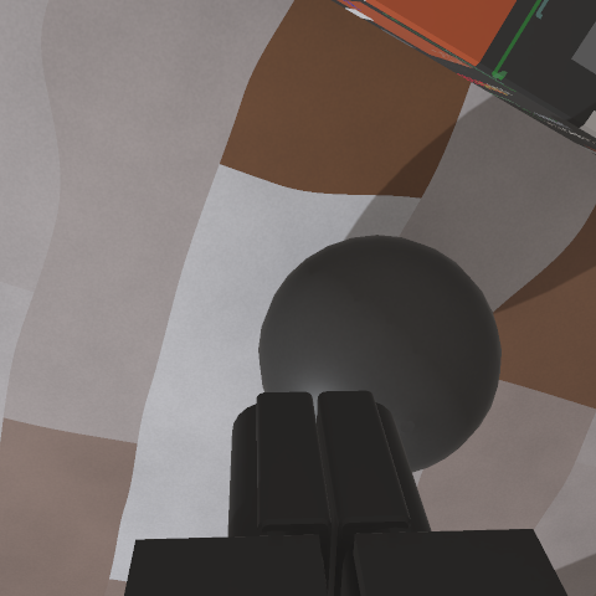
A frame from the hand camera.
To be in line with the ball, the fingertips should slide 0.6 inches to the right.
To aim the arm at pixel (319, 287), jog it 0.2 inches to the right and 0.6 inches up.
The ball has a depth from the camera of 5.0 inches.
